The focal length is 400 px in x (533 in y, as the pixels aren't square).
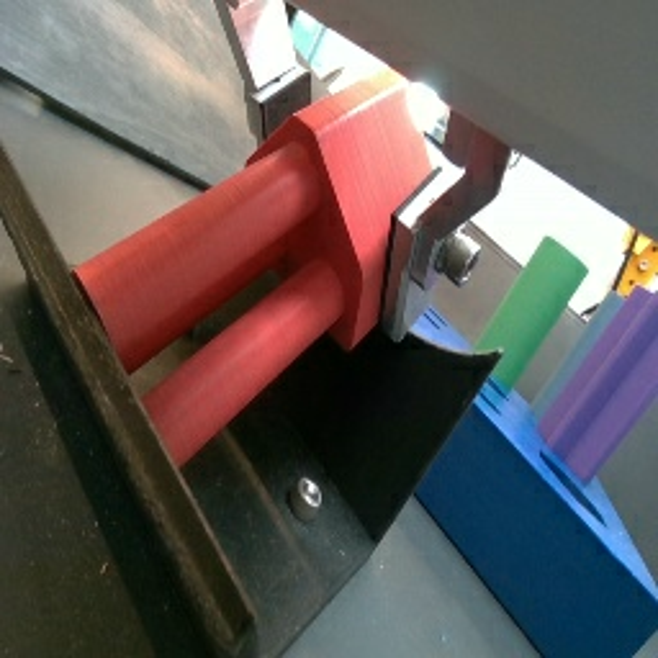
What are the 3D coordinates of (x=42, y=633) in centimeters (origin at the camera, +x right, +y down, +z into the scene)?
(-5.1, 4.2, 7.3)

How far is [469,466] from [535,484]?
30 millimetres

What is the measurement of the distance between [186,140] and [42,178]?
0.169m

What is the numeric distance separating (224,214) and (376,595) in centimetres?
11.0

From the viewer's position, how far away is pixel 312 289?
11.2 cm

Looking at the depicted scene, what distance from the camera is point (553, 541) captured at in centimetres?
18.4

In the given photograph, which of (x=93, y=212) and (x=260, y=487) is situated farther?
(x=93, y=212)

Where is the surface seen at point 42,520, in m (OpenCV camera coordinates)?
(-0.060, 0.031, 0.086)

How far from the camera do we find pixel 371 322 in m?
0.126

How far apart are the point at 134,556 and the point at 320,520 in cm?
6.0

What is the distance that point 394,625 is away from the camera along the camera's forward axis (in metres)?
0.135

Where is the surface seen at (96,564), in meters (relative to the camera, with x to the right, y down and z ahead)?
(-0.049, 0.039, 0.087)

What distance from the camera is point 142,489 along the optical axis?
0.062 m

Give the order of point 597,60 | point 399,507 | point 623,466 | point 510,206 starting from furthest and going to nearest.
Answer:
point 510,206 → point 623,466 → point 399,507 → point 597,60

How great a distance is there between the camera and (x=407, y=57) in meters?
0.078

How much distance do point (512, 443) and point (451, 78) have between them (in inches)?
6.29

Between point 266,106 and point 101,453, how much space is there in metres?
0.090

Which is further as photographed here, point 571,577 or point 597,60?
point 571,577

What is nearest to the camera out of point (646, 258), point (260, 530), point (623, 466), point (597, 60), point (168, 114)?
point (597, 60)

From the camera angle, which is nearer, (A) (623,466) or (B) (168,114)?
(B) (168,114)

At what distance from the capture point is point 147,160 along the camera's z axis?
12.24 inches

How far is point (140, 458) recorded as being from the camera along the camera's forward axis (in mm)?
64

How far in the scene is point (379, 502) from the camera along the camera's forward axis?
0.147 meters
